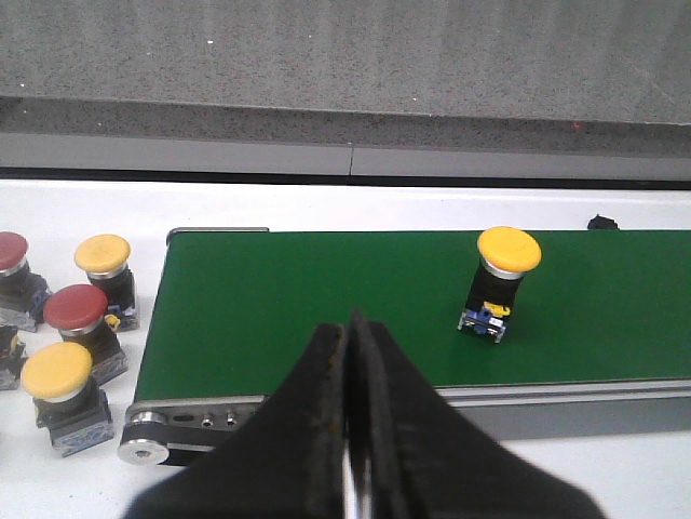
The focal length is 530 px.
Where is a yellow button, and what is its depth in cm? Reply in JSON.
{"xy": [507, 248], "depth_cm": 32.5}
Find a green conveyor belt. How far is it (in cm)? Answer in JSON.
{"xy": [600, 313], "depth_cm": 39.1}
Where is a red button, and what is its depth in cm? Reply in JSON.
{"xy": [76, 307], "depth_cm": 35.0}
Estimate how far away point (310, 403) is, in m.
0.078
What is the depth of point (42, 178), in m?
0.561
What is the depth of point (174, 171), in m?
0.578
